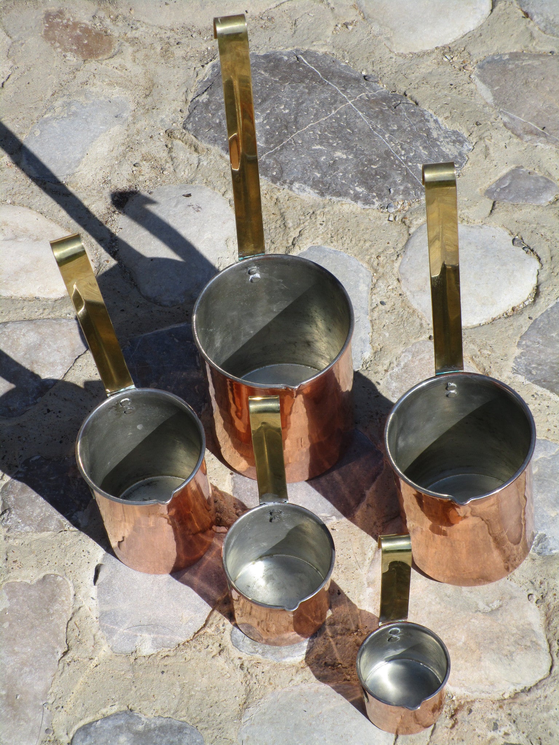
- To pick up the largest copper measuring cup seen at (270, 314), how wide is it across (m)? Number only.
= 0.090
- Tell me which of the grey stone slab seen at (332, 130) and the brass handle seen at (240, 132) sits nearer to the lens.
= brass handle
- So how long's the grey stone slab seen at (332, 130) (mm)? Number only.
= 184
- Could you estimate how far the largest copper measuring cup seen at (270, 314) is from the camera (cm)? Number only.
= 71.6
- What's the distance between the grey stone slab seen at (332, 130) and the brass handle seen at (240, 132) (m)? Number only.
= 0.158
